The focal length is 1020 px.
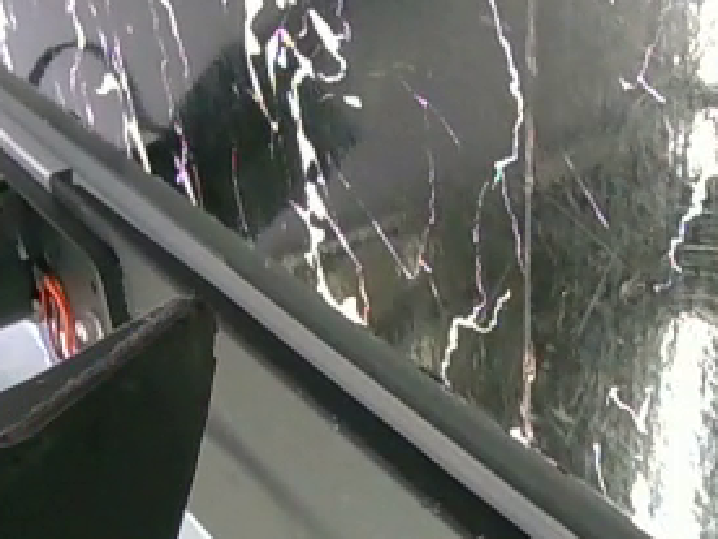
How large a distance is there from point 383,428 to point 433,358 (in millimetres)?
56

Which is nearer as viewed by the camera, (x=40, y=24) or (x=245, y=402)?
(x=245, y=402)

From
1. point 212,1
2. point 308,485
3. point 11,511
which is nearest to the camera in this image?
point 11,511

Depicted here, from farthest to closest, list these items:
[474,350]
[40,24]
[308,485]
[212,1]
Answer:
[40,24]
[308,485]
[212,1]
[474,350]

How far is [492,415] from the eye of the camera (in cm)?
23.0

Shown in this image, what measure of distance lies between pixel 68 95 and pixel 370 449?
20.1cm

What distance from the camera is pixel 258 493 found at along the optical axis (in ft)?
1.222

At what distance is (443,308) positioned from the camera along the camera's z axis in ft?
0.758

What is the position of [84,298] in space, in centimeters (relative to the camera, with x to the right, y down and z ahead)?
(-11.4, 1.1, 45.3)

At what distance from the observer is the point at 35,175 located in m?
0.487

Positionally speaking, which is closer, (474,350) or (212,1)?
(474,350)

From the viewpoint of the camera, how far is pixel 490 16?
0.597 feet

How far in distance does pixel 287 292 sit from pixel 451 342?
0.091 metres

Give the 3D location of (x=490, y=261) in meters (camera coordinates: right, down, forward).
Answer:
(0.027, -0.002, 0.209)

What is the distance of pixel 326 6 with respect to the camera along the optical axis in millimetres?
228

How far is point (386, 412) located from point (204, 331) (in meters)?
0.143

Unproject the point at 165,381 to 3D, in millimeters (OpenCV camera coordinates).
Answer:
(-24, 14, 136)

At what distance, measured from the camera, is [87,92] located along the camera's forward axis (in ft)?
1.273

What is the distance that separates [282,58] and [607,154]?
0.109 metres

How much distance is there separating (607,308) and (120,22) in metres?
0.214

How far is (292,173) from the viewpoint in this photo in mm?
271

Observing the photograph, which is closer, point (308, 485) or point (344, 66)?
point (344, 66)

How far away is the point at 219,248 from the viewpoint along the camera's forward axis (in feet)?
1.136
